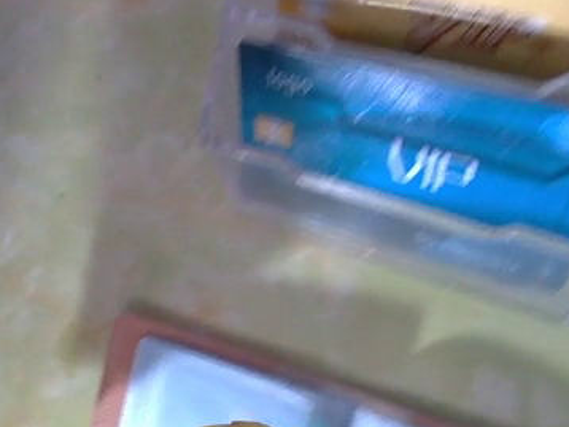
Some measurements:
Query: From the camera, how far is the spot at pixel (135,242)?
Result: Roughly 21.6 cm.
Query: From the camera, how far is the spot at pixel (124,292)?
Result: Roughly 21.6 cm.
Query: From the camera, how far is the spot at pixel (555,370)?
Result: Roughly 17.7 cm.
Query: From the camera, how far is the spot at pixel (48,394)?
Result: Roughly 22.3 cm.
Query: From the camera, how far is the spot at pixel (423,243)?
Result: Roughly 17.5 cm.
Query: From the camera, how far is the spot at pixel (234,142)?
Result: Roughly 20.1 cm.
